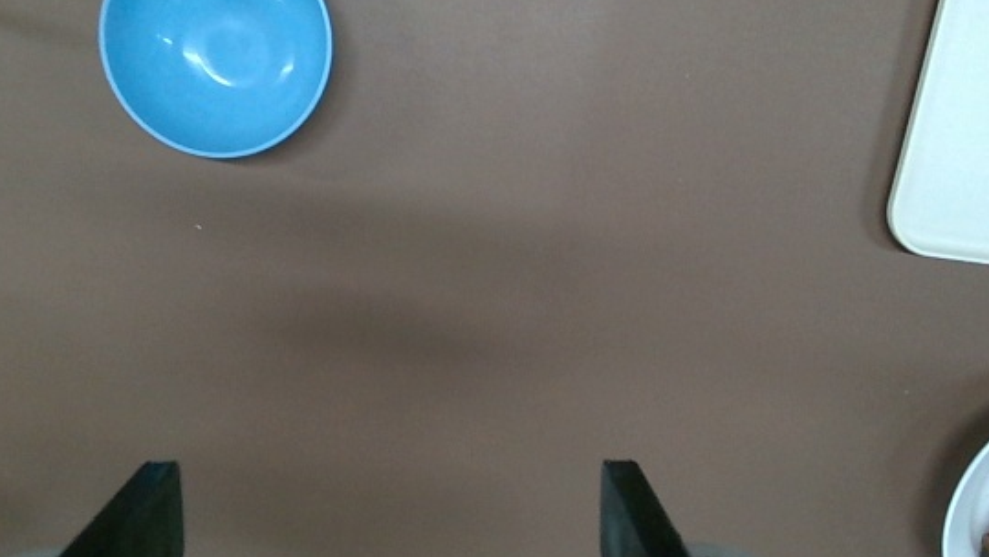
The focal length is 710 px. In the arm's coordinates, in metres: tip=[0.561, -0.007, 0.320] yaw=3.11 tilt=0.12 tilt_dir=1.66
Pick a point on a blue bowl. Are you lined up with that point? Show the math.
Blue bowl: pixel (215, 24)
Going straight down, the gripper lands at: (415, 199)
Offset right in the image ~ -0.123 m
Offset up in the image ~ 0.117 m
Image right, in the arm's axes = (cos(yaw), sin(yaw)) = (cos(3.11), sin(3.11)) = (-1.000, 0.032)
Image up, in the arm's axes = (-sin(yaw), cos(yaw)) = (-0.032, -1.000)
Move = offset right * image right + offset up * image up = -0.123 * (-1.000, 0.032) + 0.117 * (-0.032, -1.000) = (0.119, -0.121) m
Target = tip + move = (0.561, -0.007) + (0.119, -0.121) = (0.680, -0.128) m
Distance to move = sqrt(0.119**2 + (-0.121)**2) = 0.170 m
Lined up (within 0.02 m)? 0.170 >= 0.02, so no
